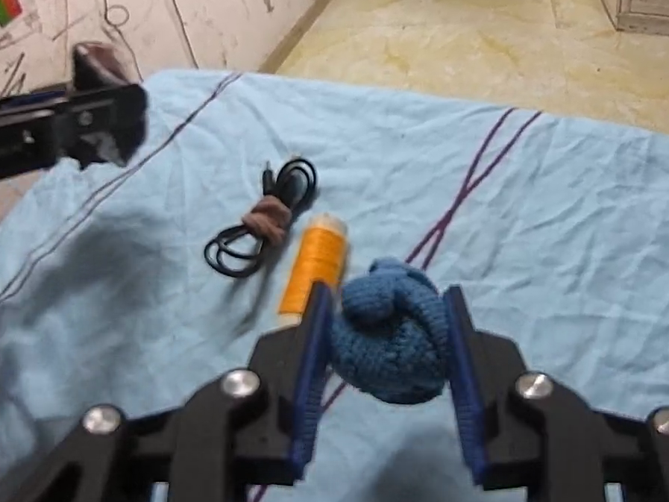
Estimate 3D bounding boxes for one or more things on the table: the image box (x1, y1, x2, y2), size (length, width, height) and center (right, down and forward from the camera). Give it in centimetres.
- coiled black cable: [204, 157, 318, 279], [7.0, 3.6, 1.8], [-3.2, -1.7, 21.3] cm

